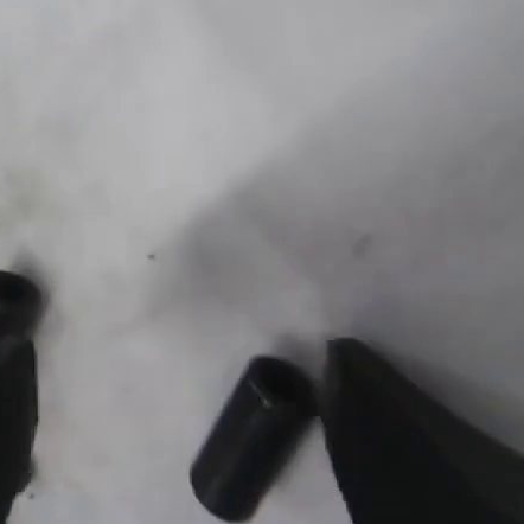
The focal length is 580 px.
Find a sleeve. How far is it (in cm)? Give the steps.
Pixel: (254, 436)
Endpoints: (218, 418), (288, 460)
Size in the image = √((288 - 218)² + (460 - 418)²) = 82 px
True size ≈ 1.8 cm
Distance from the camera = focal length × true size / size in the image = 580 × 1.8 / 82 = 12.7 cm
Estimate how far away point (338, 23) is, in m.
0.124
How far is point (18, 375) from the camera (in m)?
0.103
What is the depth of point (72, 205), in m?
0.164
